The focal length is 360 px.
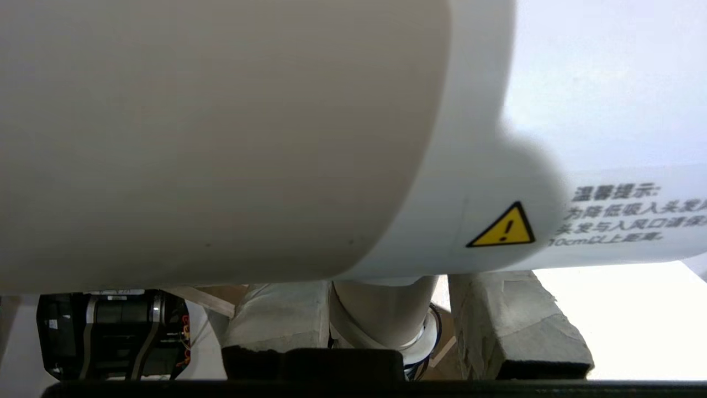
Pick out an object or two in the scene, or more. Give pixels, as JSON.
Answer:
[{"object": "yellow warning sticker", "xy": [501, 226]}, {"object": "hair dryer", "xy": [248, 137]}]

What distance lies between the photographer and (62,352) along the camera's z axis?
2.521 feet
